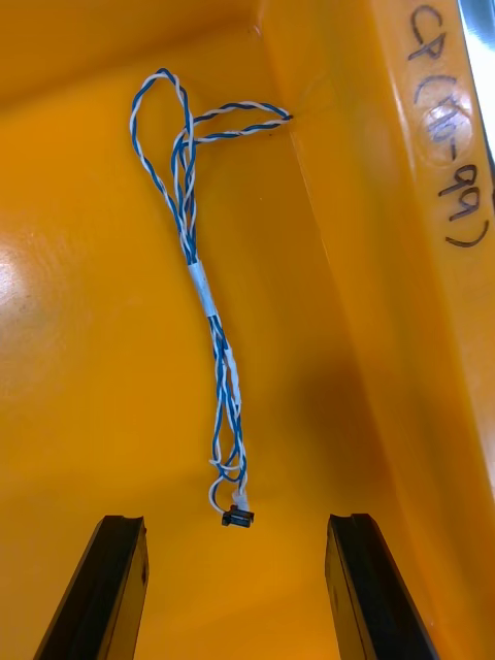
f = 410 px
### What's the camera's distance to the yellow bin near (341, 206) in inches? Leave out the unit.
5.0

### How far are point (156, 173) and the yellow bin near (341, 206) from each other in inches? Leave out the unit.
2.5

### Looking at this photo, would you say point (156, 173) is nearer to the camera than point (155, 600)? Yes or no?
yes

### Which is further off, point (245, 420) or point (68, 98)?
point (245, 420)

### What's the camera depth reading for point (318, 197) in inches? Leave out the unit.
5.6

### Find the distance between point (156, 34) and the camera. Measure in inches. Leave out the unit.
4.9

